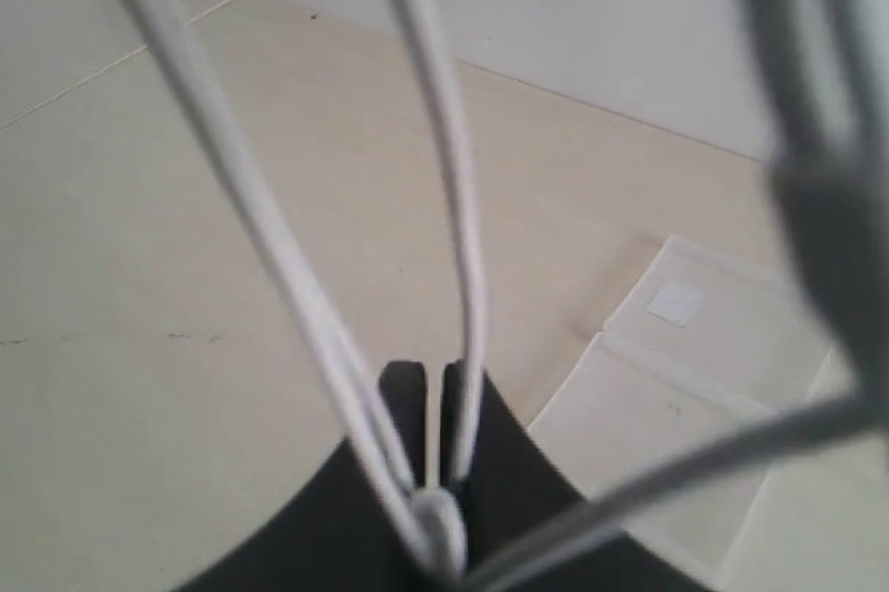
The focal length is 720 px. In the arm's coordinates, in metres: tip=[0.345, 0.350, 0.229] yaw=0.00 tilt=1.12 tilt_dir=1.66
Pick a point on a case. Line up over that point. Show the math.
Case: at (696, 402)
Spot straight below the gripper: below the image
Error right in the image: about 0.103 m
Error up in the image: about 0.140 m
Image right, in the arm's axes = (cos(yaw), sin(yaw)) = (cos(0.00), sin(0.00)) = (1.000, 0.000)
Image up, in the arm's axes = (-sin(yaw), cos(yaw)) = (0.000, 1.000)
Move = error right * image right + error up * image up = 0.103 * (1.000, 0.000) + 0.140 * (0.000, 1.000) = (0.103, 0.140) m
Goal = tip + move = (0.345, 0.350) + (0.103, 0.140) = (0.448, 0.490) m
Distance to move = sqrt(0.103^2 + 0.140^2) = 0.174 m
Lined up before the move (within 0.02 m)? 0.174 >= 0.02, so no
